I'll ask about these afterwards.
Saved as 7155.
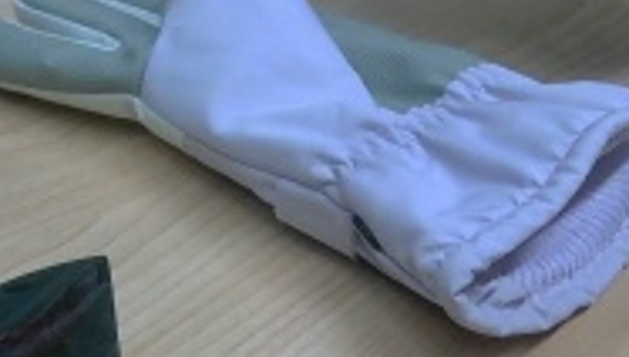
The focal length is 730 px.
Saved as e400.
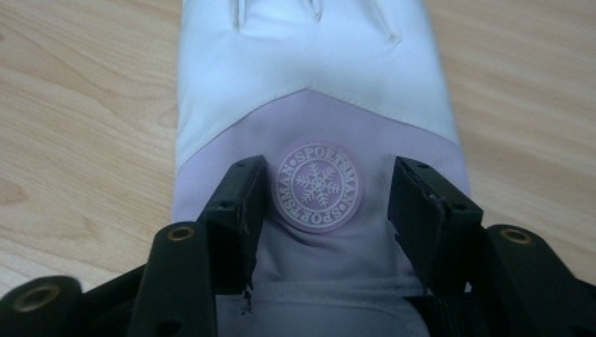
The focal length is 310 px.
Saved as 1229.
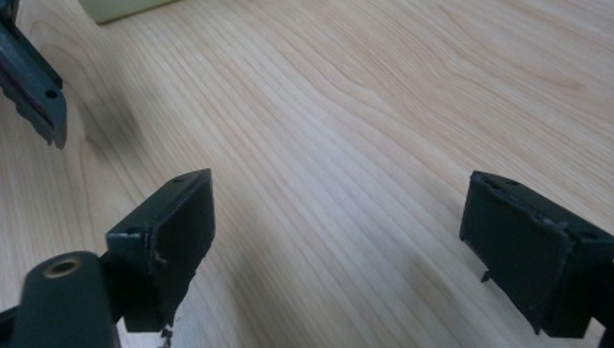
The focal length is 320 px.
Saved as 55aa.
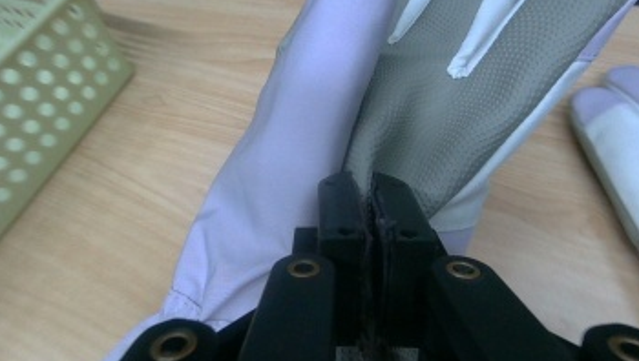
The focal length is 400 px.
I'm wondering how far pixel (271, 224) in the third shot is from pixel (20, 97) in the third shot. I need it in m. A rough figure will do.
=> 0.10
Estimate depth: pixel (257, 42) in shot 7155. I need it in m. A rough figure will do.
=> 0.22
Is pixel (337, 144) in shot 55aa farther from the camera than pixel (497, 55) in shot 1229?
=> No
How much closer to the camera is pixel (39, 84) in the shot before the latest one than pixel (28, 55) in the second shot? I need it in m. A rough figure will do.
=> 0.05
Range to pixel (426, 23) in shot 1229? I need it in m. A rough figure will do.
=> 0.20
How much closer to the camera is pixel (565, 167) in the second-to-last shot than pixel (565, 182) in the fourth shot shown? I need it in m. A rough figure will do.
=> 0.09
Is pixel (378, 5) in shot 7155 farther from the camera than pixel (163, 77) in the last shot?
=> Yes
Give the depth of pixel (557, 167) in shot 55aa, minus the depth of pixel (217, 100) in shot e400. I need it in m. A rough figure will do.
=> 0.11
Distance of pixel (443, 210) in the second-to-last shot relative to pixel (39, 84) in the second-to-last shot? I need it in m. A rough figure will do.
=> 0.15
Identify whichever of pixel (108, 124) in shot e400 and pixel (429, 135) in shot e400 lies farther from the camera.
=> pixel (108, 124) in shot e400
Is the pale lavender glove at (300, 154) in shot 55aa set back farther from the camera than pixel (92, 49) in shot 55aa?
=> No
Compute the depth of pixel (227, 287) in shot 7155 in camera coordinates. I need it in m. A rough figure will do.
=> 0.19
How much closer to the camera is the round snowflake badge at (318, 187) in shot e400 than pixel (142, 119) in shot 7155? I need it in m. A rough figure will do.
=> 0.13
